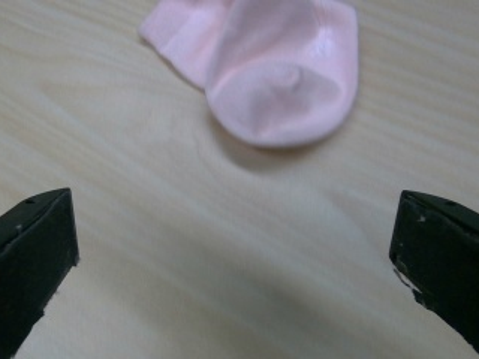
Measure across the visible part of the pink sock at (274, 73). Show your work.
Real span ~ 9.3 cm
Opposite edges: (181, 73), (357, 73)
Span in the image = 357 - 181 = 176 px
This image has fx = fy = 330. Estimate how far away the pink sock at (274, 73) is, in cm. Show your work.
Depth = focal length * real span / span in the image = 330 * 9.3 / 176 = 17.4 cm
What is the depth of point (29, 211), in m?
0.073
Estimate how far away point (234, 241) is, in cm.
14.5
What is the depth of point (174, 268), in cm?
14.2
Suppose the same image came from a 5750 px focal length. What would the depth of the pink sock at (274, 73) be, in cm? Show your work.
Depth = focal length * real span / span in the image = 5750 * 9.3 / 176 = 303.8 cm
